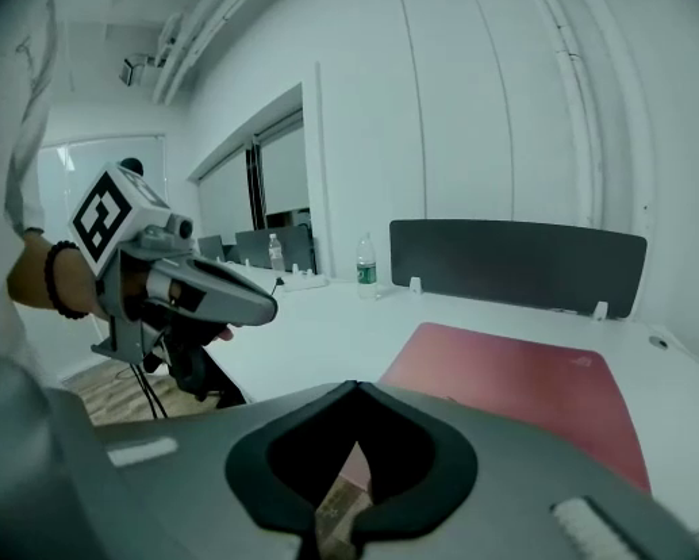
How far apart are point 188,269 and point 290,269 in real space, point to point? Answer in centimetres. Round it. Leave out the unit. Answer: 95
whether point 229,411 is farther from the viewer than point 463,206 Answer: no
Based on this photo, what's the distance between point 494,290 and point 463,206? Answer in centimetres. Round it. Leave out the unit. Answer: 30
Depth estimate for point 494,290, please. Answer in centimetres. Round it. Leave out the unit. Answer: 53
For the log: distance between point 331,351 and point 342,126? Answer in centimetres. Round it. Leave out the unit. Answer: 90
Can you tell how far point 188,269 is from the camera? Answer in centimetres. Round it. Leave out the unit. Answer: 14
